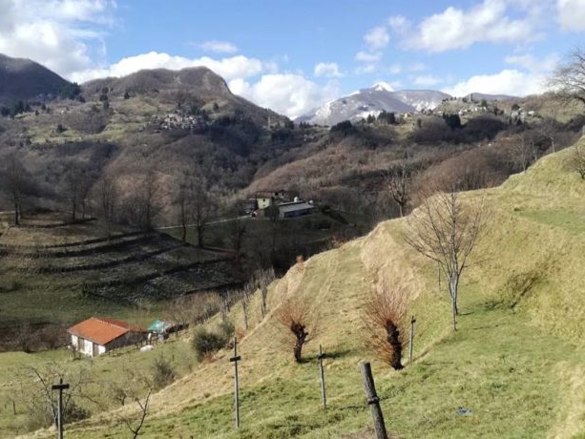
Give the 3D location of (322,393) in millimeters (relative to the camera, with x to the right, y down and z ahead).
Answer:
(1449, 8595, 24076)

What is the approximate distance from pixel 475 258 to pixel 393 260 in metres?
9.43

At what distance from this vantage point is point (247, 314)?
2701 inches

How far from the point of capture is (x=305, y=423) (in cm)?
2074

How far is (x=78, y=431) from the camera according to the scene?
30.4 metres

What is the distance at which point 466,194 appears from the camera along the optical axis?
54.9 metres

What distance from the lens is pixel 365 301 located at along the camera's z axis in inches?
1689

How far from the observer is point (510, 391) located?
1895 cm

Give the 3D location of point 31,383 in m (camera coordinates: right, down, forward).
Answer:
(-27.46, 17.19, 50.43)

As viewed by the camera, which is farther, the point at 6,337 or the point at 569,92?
the point at 6,337

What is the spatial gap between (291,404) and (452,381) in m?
9.19

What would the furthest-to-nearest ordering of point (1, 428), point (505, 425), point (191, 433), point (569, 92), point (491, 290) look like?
point (569, 92) → point (1, 428) → point (491, 290) → point (191, 433) → point (505, 425)

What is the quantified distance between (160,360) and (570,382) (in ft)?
142

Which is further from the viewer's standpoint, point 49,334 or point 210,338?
point 49,334

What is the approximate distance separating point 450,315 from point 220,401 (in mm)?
15801

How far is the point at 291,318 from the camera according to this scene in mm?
34915

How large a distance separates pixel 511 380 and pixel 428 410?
4051 millimetres

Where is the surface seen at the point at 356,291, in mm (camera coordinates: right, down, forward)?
(6232, 7059, 47839)

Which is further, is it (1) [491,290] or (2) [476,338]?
(1) [491,290]

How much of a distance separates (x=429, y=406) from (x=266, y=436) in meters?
6.62

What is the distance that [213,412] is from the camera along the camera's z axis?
29.1 meters

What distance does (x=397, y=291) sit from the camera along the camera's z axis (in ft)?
134

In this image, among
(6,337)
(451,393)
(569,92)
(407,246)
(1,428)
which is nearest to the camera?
(451,393)
